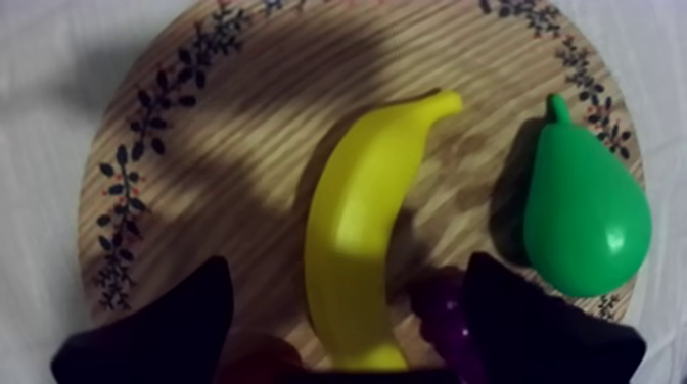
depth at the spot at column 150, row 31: 163 mm
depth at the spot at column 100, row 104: 165 mm
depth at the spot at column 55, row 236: 173 mm
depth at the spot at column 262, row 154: 175 mm
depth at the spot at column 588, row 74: 183 mm
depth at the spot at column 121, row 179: 163 mm
